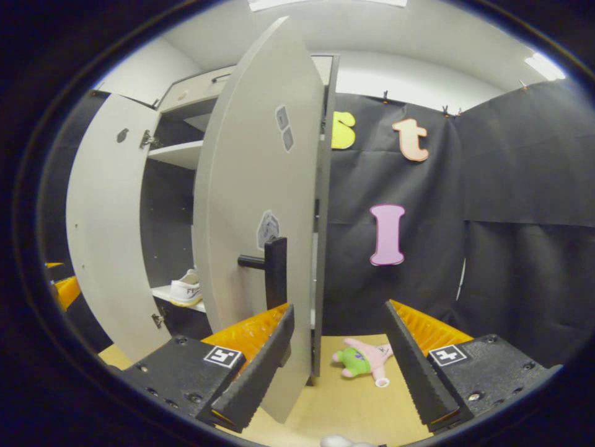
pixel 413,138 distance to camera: 0.800 meters.
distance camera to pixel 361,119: 0.859 meters.
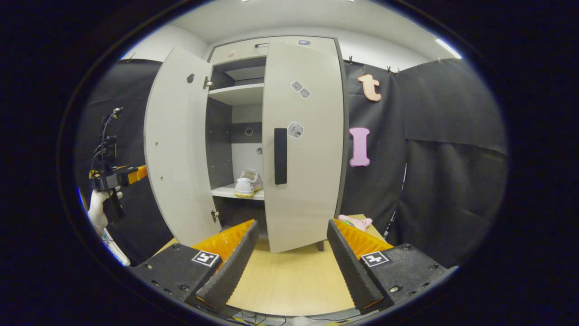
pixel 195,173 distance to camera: 0.414 meters.
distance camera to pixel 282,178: 0.386 meters.
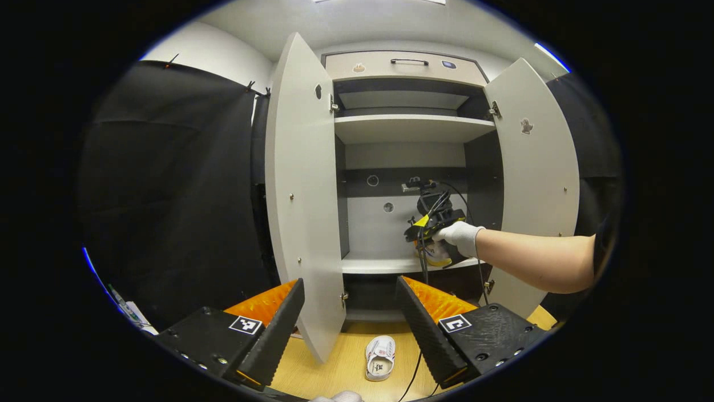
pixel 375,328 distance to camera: 0.509 meters.
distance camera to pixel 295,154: 0.229 meters.
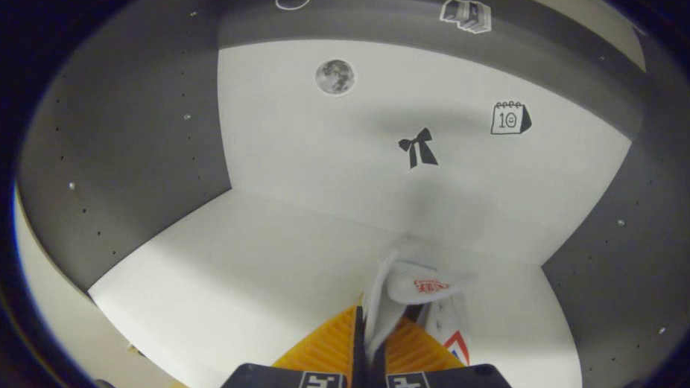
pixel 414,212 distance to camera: 0.264 meters.
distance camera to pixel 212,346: 0.119 meters.
